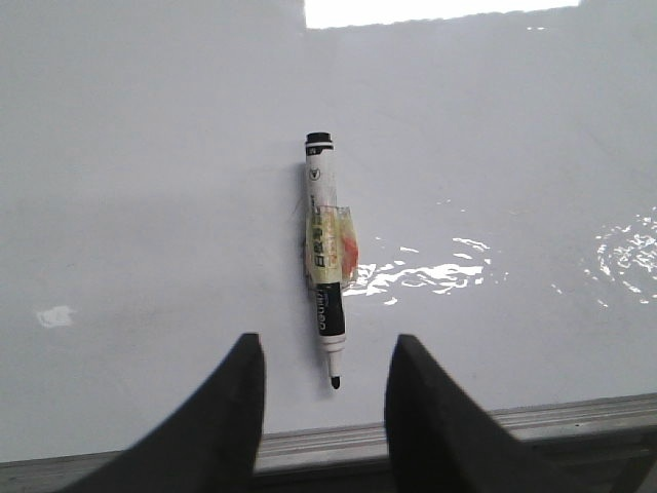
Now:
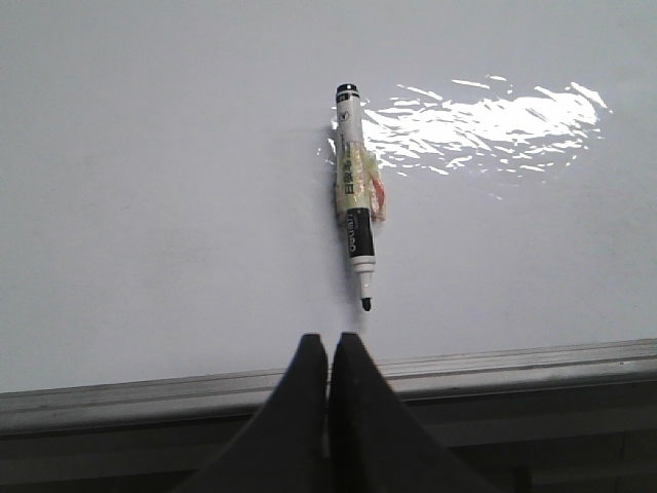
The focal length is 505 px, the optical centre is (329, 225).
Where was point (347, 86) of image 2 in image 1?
[319, 136]
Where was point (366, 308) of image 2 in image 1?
[335, 386]
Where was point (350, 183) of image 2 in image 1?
[321, 255]
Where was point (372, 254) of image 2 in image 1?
[342, 332]
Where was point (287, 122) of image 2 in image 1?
[251, 160]
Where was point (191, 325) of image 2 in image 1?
[153, 393]
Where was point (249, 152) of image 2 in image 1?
[208, 197]
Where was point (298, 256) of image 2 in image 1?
[264, 318]
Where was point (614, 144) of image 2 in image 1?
[606, 189]
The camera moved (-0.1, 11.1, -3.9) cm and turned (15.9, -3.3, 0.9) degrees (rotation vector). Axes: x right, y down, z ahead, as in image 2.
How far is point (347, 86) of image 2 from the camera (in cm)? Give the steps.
Match in image 1: (319, 136)
Lens distortion: small
Corrected for the turn = (319, 136) rotated by (-15.9, 3.3, -0.9) degrees = (348, 277)
Shift in y = 277 - 86 = 191 px
Pixels from centre = 277 - 225 = 52 px
Depth = (focal length * move down - pixels from centre * move ahead) / shift = (505 * 11.1 - 52 * (-3.9)) / 191 = (5605.5 - (-202.8)) / 191 = 5808.3 / 191 = 30.4 cm
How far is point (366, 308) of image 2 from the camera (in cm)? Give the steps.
Match in image 1: (335, 386)
Lens distortion: small
Corrected for the turn = (335, 386) rotated by (-15.9, 3.3, -0.9) degrees = (371, 561)
Shift in y = 561 - 308 = 253 px
Pixels from centre = 561 - 225 = 336 px
Depth = (focal length * move down - pixels from centre * move ahead) / shift = (505 * 11.1 - 336 * (-3.9)) / 253 = (5605.5 - (-1310.4)) / 253 = 6915.9 / 253 = 27.3 cm
